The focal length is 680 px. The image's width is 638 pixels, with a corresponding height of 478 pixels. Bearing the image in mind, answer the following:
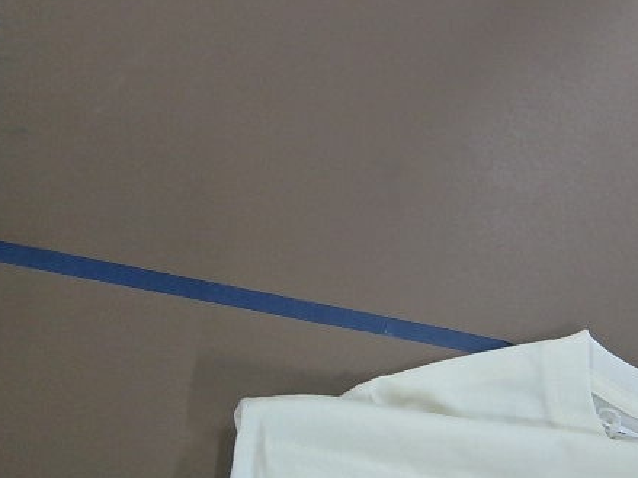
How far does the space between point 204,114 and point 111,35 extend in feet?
0.209

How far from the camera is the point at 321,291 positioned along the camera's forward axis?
34.7 cm

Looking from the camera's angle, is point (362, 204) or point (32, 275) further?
point (362, 204)

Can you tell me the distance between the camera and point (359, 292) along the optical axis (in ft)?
1.149

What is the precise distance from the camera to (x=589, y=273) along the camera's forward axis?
372mm

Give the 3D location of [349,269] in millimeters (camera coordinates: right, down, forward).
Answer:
(16, 16, 353)

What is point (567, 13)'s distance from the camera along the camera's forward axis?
419 millimetres

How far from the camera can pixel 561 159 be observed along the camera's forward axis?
1.278ft

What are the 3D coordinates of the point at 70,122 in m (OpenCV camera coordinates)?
(-0.124, -0.058, 0.353)

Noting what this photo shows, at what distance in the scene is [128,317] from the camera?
33.0cm

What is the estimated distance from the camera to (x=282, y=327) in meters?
0.340

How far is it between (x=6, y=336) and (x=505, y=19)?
32.5 centimetres

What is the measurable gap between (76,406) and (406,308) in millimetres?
164

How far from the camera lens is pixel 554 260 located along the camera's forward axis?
0.371 metres

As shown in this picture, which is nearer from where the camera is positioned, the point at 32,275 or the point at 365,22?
the point at 32,275

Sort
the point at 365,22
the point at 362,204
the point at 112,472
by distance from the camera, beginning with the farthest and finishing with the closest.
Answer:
the point at 365,22
the point at 362,204
the point at 112,472

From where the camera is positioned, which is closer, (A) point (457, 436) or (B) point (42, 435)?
(B) point (42, 435)

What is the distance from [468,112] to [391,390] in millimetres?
166

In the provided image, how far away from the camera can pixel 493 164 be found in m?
0.382

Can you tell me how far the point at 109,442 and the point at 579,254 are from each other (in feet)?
0.865

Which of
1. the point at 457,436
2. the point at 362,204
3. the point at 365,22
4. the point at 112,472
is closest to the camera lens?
the point at 112,472

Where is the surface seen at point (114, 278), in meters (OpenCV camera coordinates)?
(-0.098, 0.019, 0.334)

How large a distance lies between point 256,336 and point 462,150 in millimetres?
156
